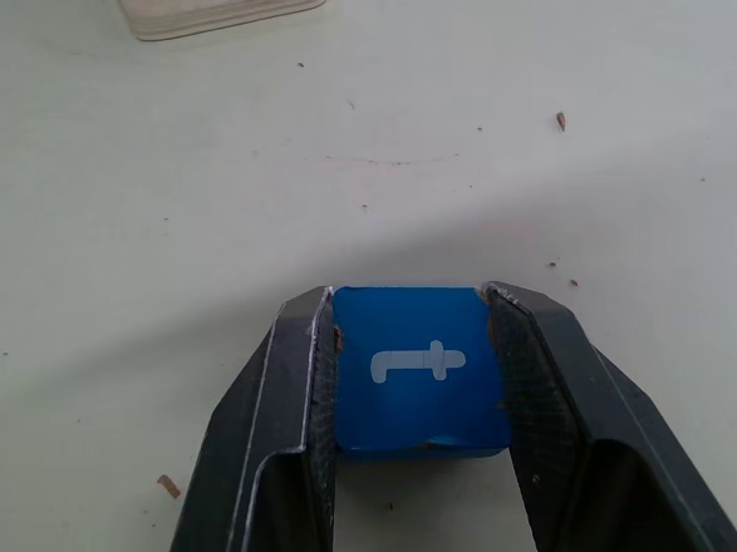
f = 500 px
depth reading for the spot at pixel (305, 417): 0.06 meters
the spot at pixel (101, 330) depth value: 0.11 meters
distant one of the spot at pixel (246, 260), the spot at pixel (298, 35): the spot at pixel (298, 35)
estimated depth of the spot at pixel (320, 269): 0.12 meters
distance from camera to the spot at pixel (463, 428): 0.09 meters
depth of the spot at pixel (176, 228): 0.12 meters
the spot at pixel (176, 228) to the spot at pixel (320, 269) straight line: 0.04 meters
